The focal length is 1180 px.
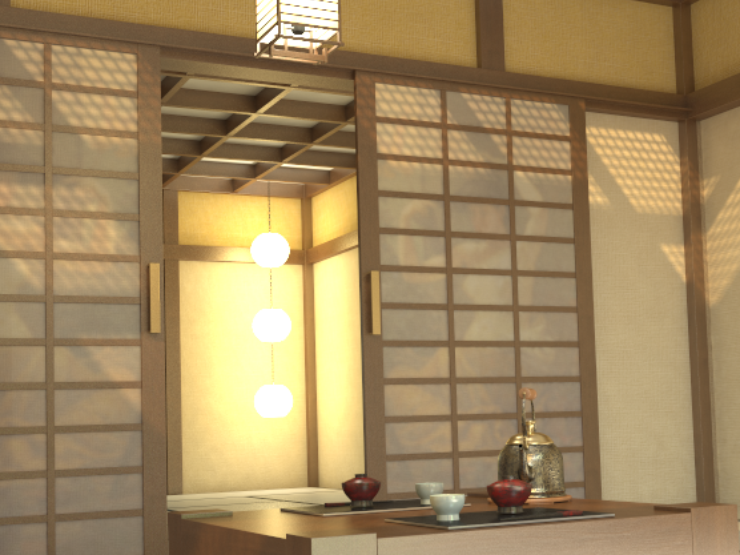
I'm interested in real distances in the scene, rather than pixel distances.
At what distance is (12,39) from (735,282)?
3807mm

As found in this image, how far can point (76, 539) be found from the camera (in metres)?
4.92

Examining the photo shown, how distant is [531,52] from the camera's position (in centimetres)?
628

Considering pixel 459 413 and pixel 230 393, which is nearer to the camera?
pixel 459 413

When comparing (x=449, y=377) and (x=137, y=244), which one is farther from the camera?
(x=449, y=377)

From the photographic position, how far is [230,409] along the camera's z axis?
452 inches

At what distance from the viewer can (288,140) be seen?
31.9 ft

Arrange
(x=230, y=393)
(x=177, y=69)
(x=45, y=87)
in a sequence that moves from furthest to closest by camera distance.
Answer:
(x=230, y=393) → (x=177, y=69) → (x=45, y=87)

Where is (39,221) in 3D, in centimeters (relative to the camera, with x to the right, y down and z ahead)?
(-137, -23, 503)

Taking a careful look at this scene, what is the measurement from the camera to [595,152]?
6.38m

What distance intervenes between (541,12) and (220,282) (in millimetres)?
5957

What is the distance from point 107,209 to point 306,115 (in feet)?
13.3

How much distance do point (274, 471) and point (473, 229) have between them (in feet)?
20.5

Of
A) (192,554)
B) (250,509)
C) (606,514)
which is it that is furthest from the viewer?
(250,509)

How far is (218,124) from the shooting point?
9507mm

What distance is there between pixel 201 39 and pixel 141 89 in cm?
40

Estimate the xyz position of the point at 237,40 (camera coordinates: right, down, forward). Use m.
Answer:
(-0.60, -1.08, 5.53)

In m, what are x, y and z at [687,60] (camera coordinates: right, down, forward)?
(1.79, -1.23, 6.63)

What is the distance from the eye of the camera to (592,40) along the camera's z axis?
646 cm

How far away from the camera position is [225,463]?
11394 mm

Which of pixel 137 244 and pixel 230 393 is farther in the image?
pixel 230 393

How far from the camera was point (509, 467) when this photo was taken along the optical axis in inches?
117

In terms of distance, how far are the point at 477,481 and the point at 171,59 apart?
2.44 m
